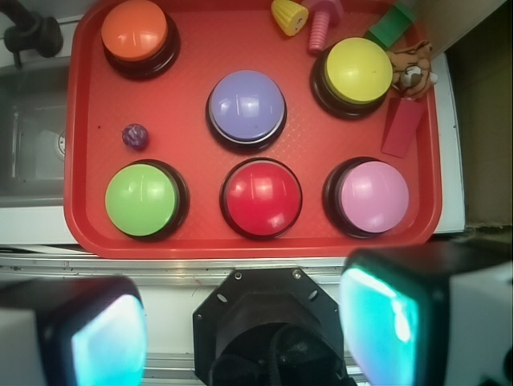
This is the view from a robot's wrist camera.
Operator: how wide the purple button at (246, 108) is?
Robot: Approx. 75 mm
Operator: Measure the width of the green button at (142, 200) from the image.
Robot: Approx. 71 mm
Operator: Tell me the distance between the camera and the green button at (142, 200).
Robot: Approx. 251 mm
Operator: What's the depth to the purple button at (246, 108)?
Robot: Approx. 257 mm
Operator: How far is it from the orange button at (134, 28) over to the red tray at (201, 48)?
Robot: Approx. 74 mm
